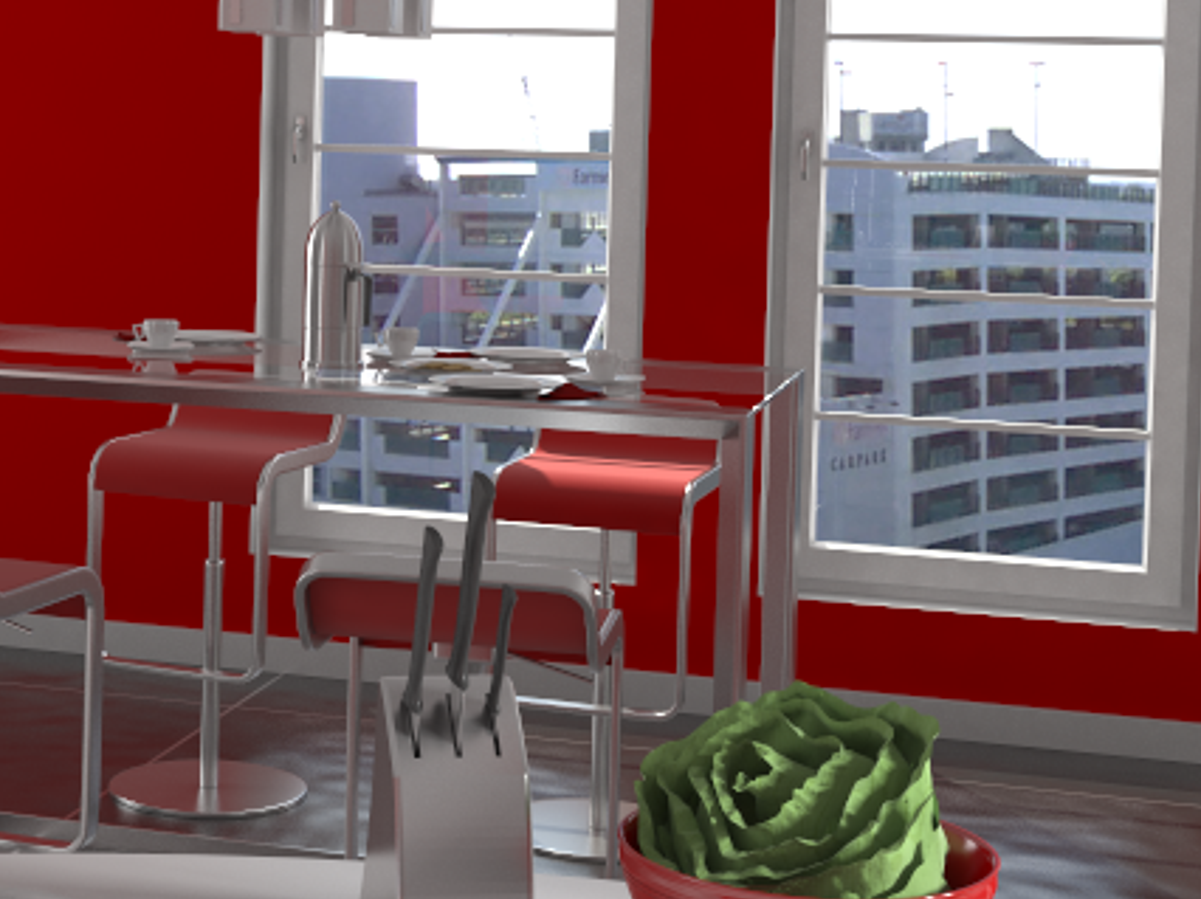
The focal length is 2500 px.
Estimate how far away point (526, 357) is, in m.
4.515
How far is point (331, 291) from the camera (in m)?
4.280
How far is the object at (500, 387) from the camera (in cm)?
401.0
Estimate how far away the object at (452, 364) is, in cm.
426.7
